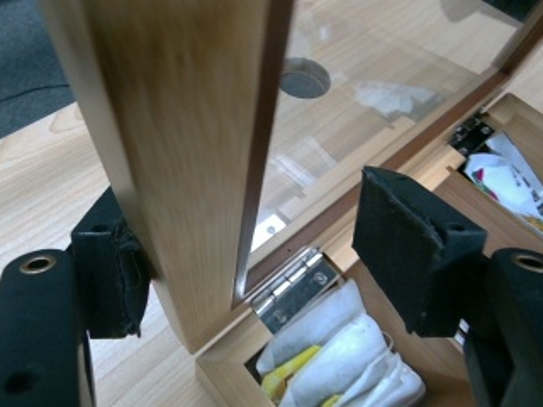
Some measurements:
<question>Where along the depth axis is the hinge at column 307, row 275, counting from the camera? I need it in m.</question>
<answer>0.148</answer>
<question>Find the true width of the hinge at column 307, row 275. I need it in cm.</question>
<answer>1.7</answer>
